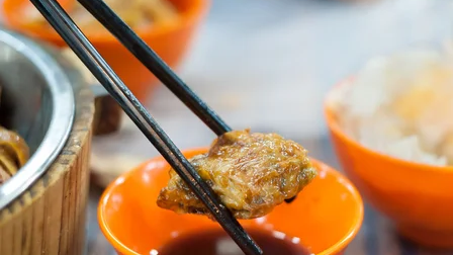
Tell me how far into the scene the white food in bowl near (x=431, y=109) sits, measured from the camera. Give it in metres.
Answer: 0.494 metres
The battered fried food near (x=244, y=174) — how long is it (metres)?
Answer: 0.062 metres
Estimate the real-world distance between the battered fried food near (x=244, y=174) and the dark soy sauce near (x=230, y=252). Give it in metres.
Answer: 0.049 metres
